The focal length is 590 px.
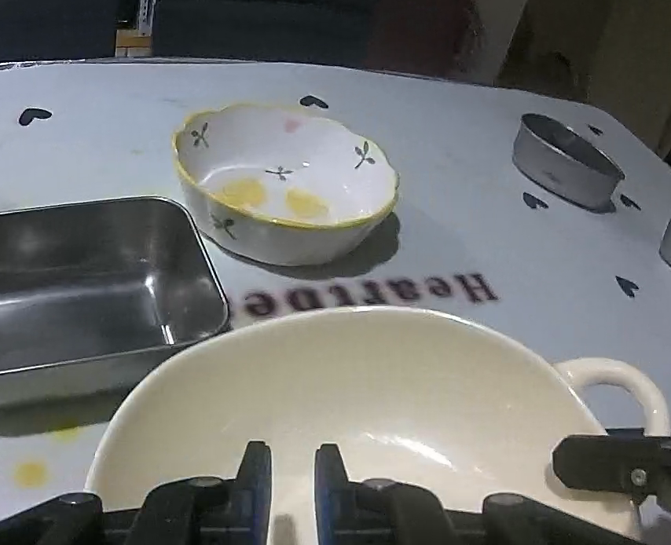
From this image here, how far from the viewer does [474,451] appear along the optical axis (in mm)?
208

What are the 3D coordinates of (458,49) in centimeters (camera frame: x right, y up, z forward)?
(54.5, 98.3, 239.7)

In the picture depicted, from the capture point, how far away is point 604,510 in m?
0.170

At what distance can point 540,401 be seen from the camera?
206 mm

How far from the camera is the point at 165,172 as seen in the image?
414 millimetres

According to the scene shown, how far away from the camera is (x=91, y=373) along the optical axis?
0.233m

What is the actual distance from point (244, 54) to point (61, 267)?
74.6 centimetres

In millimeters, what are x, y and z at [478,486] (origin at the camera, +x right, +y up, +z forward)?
(53, -77, 199)

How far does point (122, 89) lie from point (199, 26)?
44.4 cm

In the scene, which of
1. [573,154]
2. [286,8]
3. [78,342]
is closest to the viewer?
[78,342]

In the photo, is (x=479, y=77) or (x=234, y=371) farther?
(x=479, y=77)

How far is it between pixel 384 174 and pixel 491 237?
11.3 centimetres

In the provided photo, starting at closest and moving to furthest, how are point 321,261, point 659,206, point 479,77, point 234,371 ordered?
point 234,371 < point 321,261 < point 659,206 < point 479,77

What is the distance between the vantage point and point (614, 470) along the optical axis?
157 millimetres

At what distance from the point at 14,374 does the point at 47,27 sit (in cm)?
77.4

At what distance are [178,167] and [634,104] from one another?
2896mm

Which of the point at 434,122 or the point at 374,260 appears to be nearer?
the point at 374,260

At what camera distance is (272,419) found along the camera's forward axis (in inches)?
7.95

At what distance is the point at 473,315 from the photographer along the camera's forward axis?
380mm

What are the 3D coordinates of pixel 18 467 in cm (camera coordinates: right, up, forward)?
(-14.0, -8.5, 22.1)

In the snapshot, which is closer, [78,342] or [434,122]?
[78,342]

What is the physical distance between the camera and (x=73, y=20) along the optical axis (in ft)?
2.574

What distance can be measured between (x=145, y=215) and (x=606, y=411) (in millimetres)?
306
